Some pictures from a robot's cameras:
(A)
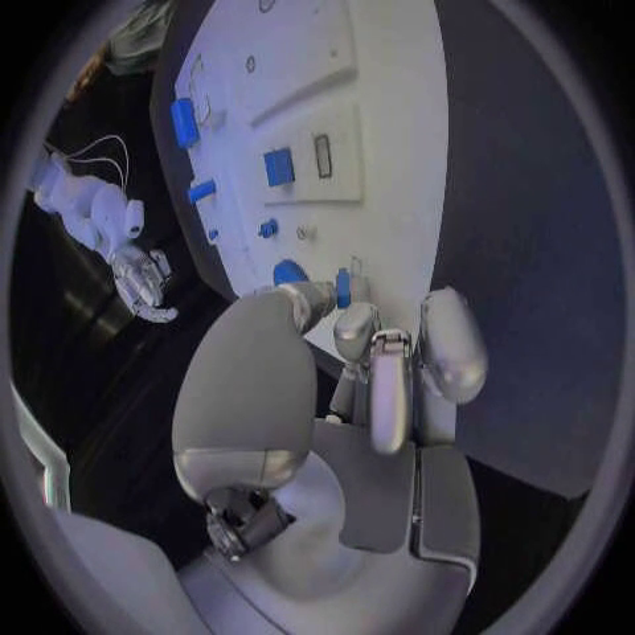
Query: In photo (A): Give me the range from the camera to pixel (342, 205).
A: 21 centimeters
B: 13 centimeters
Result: B
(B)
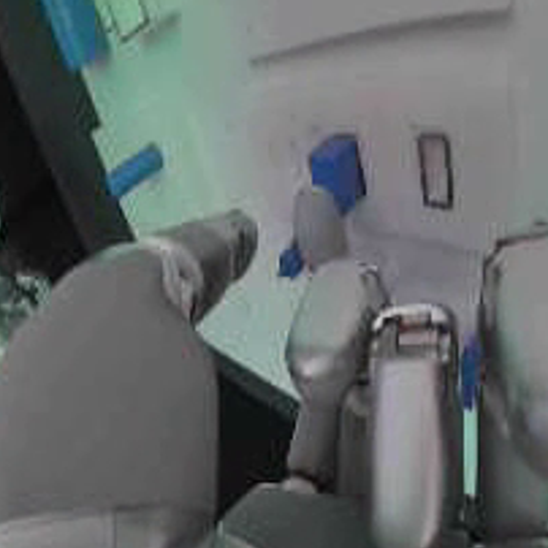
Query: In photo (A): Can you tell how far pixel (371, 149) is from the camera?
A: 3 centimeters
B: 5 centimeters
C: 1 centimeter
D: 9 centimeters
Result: D
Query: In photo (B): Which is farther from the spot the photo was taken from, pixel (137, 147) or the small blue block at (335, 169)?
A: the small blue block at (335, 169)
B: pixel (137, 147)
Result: B
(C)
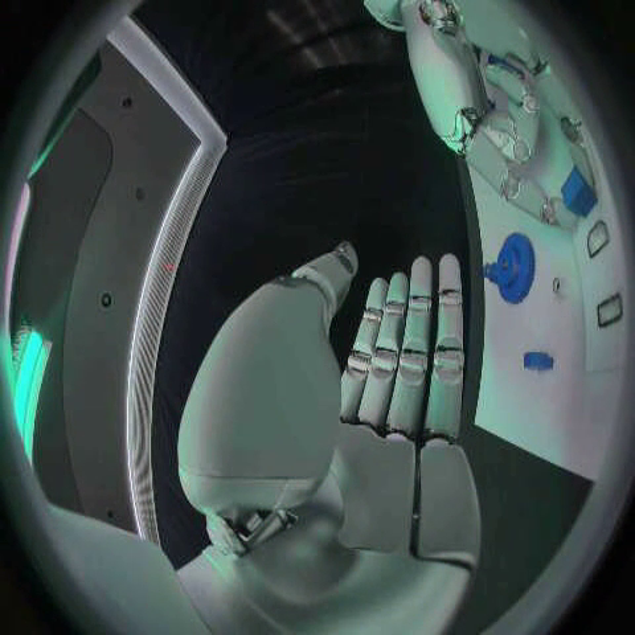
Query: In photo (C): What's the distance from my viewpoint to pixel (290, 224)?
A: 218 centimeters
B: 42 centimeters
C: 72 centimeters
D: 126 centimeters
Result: C
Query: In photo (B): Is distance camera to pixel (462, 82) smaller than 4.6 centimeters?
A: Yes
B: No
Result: B
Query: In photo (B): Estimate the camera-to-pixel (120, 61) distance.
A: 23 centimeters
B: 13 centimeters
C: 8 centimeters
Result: A
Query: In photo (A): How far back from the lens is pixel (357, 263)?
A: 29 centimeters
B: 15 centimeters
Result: B
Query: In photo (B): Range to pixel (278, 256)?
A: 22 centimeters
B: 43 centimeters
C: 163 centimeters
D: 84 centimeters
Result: A
